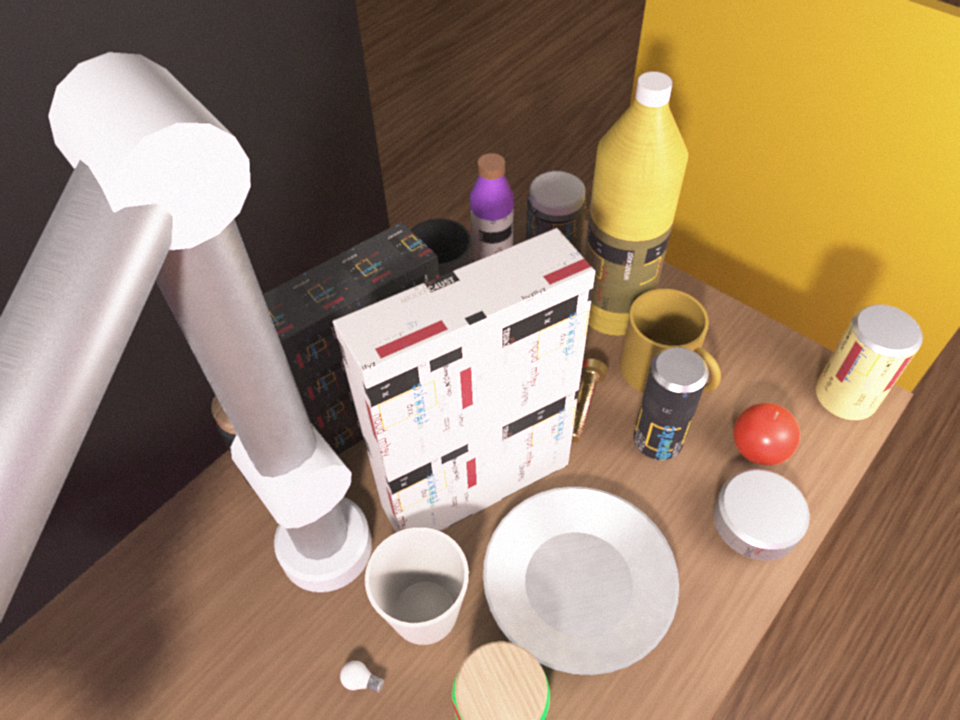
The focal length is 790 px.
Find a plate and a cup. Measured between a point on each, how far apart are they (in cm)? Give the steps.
Plate: pixel (581, 580), depth: about 74.8 cm
Cup: pixel (418, 583), depth: about 74.9 cm
Gap across the image: about 15.5 cm
Depth gap = 74.9 - 74.8 = 0.1 cm
Total distance = sqrt(gap across the image^2 + depth gap^2) = sqrt(15.5^2 + 0.1^2) = 15.5 cm
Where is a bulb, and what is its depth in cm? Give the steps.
Position in the image: (359, 677)
Edges: (344, 667), (374, 691)
Apparent span = sqrt((374 - 344)^2 + (691 - 667)^2) = 38 px
Real span: about 3.3 cm
Distance from the camera = focal length * real span / apparent span = 790 * 3.3 / 38 = 68.6 cm
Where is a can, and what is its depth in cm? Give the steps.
Position in the image: (760, 514)
Edges: (741, 554), (780, 476)
Apparent span = sqrt((780 - 741)^2 + (554 - 476)^2) = 87 px
Real span: about 8.7 cm
Distance from the camera = focal length * real span / apparent span = 790 * 8.7 / 87 = 79.0 cm
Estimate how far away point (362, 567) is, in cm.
75.5
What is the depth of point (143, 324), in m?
1.100
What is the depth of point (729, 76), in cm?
107.2
